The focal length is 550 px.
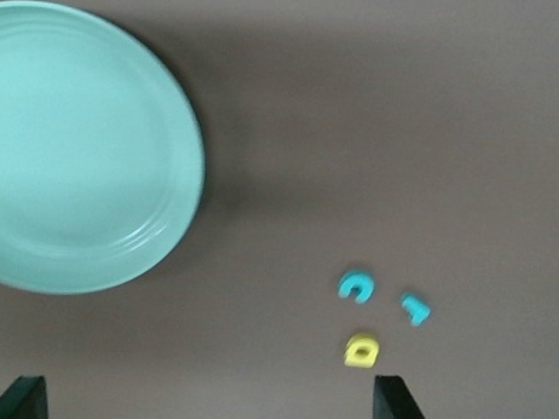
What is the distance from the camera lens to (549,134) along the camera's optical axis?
1.254 feet

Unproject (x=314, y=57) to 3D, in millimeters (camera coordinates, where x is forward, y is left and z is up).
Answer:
(347, -22, 96)

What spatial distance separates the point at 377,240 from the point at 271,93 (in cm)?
13.5

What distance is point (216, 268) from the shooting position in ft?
1.35

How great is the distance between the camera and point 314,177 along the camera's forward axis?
1.262ft

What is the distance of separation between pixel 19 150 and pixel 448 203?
298 millimetres

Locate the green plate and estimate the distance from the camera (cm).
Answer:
[44, 146], 35.7 cm

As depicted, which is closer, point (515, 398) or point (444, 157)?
point (444, 157)

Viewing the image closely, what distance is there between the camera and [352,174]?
0.39 m

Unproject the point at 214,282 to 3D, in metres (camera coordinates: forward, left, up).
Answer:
(0.418, 0.049, -0.055)

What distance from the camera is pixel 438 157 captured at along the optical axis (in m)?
0.38

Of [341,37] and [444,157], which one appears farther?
[444,157]

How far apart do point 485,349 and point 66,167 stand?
356 mm

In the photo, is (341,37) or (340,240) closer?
(341,37)

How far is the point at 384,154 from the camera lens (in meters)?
0.38

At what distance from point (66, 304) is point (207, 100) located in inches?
7.76

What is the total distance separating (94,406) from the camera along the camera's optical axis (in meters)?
0.47

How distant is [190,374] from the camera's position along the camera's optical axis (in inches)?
18.07
